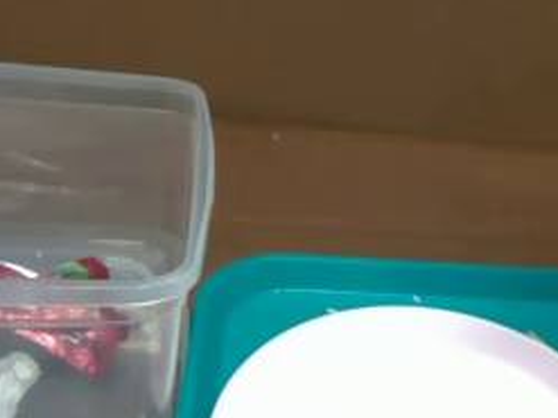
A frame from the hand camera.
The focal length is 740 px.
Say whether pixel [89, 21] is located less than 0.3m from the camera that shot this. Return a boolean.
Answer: false
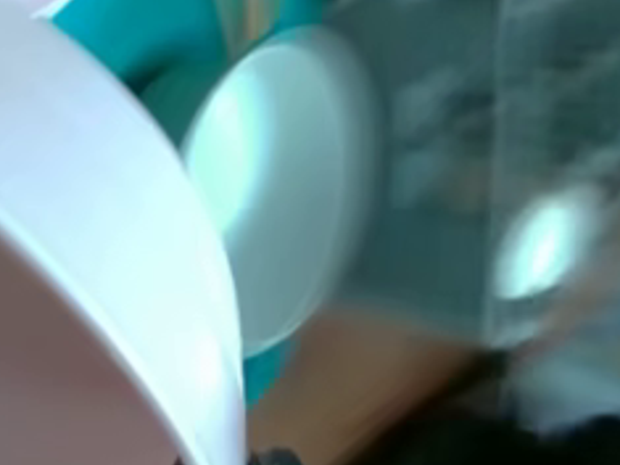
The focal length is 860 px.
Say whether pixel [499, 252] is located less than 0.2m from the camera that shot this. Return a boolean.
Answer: false
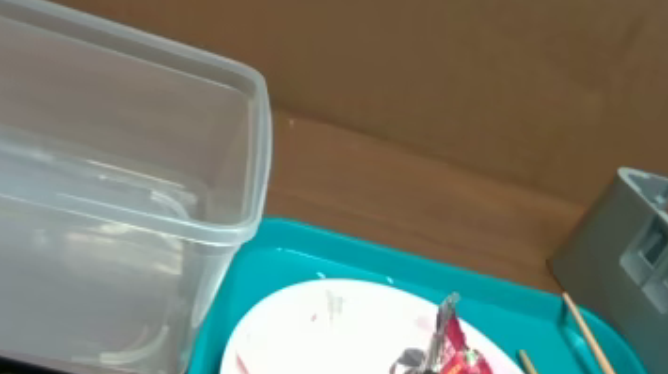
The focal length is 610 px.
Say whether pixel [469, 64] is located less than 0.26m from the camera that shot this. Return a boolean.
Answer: false
